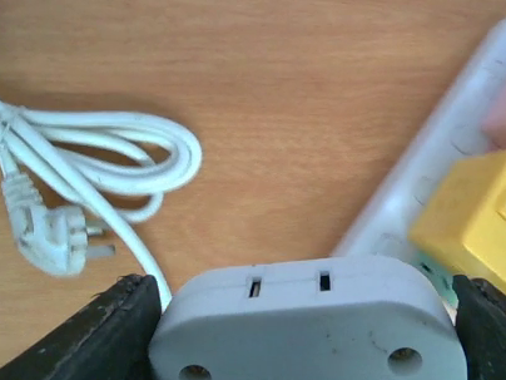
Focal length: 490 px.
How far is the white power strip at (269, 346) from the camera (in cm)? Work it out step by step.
Actual span ~ 5.1 cm
Edges: (150, 346), (460, 346)
Span in the image = 460 - 150 = 310 px
Distance from the camera = focal length * actual span / span in the image = 490 * 5.1 / 310 = 8.1 cm
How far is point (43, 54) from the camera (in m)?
0.276
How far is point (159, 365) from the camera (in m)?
0.081
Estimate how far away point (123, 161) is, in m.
0.275
